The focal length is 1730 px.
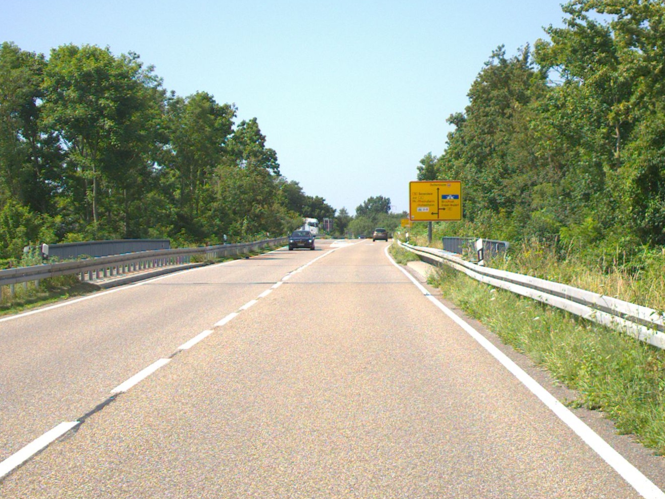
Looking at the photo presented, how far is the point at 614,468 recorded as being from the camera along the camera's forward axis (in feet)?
35.0

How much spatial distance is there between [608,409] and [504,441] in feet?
7.04

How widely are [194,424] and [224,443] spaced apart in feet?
3.63

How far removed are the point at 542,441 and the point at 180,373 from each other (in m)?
6.51

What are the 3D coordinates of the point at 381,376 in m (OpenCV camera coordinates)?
(0.48, 1.24, 17.07)

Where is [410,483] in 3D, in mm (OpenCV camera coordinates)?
(459, 1367, 10208)

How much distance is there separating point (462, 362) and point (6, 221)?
6017 cm

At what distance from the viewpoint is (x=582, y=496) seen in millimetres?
9681

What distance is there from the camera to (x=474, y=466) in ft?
35.5

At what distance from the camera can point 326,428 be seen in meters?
12.9

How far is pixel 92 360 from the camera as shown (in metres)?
19.6

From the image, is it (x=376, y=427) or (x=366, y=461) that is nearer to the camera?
(x=366, y=461)

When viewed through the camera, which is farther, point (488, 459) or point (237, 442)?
point (237, 442)

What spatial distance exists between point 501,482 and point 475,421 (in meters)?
3.09

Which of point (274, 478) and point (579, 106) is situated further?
point (579, 106)

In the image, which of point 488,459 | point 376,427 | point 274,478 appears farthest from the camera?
point 376,427

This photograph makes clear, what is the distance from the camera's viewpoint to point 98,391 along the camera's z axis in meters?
16.0

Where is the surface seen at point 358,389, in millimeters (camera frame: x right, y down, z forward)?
(235, 1274, 15846)

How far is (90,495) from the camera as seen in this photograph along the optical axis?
9762mm

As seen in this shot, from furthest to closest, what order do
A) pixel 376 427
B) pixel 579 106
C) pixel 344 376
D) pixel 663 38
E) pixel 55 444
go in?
1. pixel 579 106
2. pixel 663 38
3. pixel 344 376
4. pixel 376 427
5. pixel 55 444

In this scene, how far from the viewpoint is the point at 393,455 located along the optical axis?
11377mm

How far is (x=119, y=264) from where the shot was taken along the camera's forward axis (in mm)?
50314

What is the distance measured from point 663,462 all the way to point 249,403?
15.3 ft
